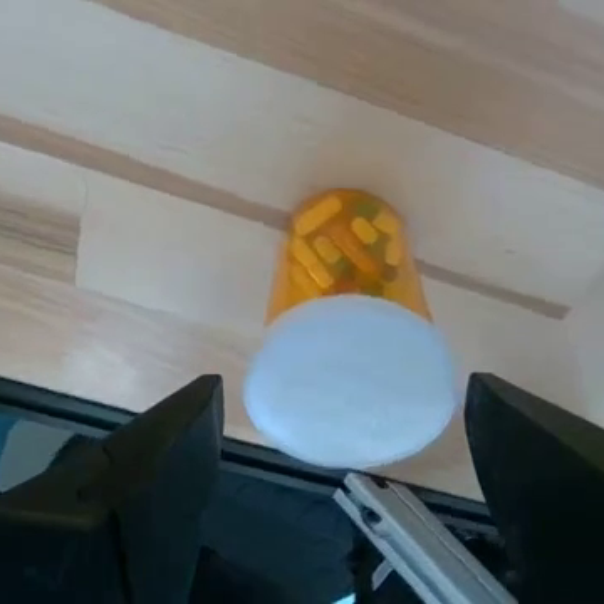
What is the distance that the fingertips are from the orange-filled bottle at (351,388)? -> The orange-filled bottle at (351,388) is located 0.3cm from the end effector's fingertips.
